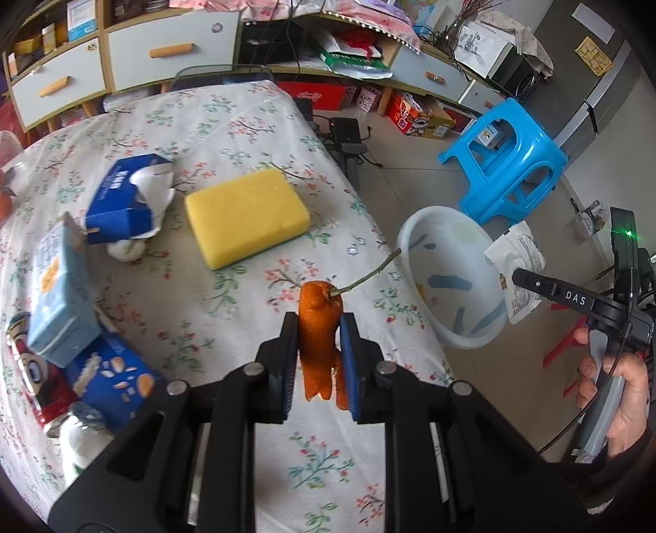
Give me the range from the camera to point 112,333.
4.7 inches
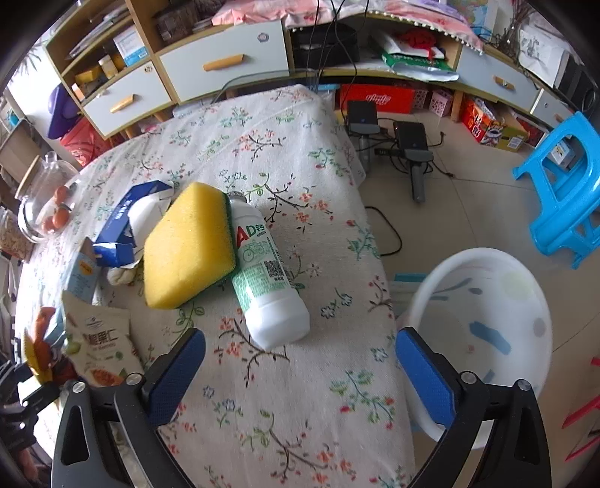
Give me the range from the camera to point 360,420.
4.9 inches
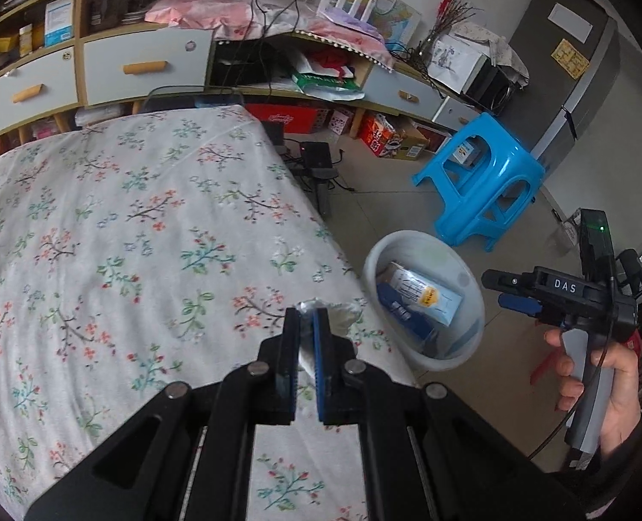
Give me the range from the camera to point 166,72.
18.7 inches
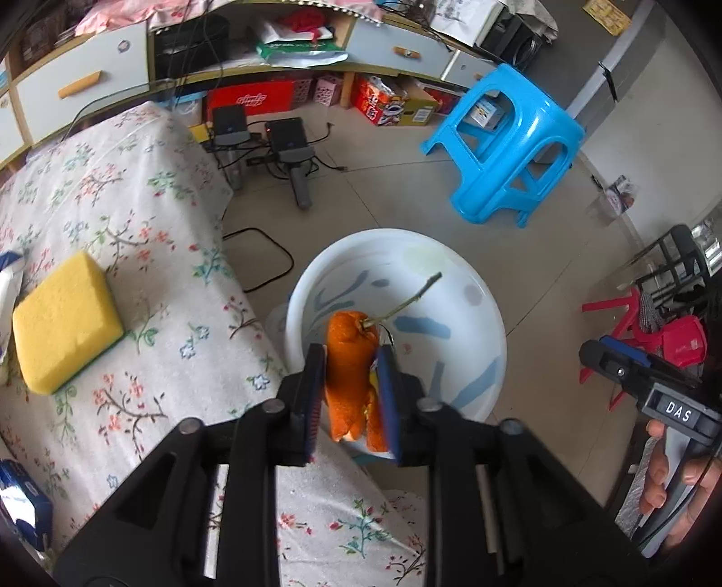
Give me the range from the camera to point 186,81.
18.2 inches
